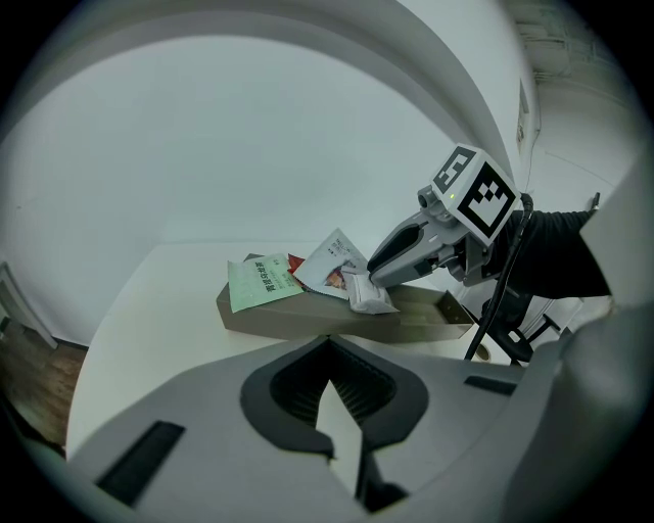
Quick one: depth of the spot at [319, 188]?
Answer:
The photo places the spot at [319, 188] at a depth of 43.1 centimeters.
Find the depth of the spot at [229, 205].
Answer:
From the look of it, the spot at [229, 205] is 35.8 centimeters from the camera.
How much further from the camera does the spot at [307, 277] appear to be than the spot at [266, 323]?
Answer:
The distance from the camera to the spot at [307, 277] exceeds that to the spot at [266, 323] by 3.2 centimeters.
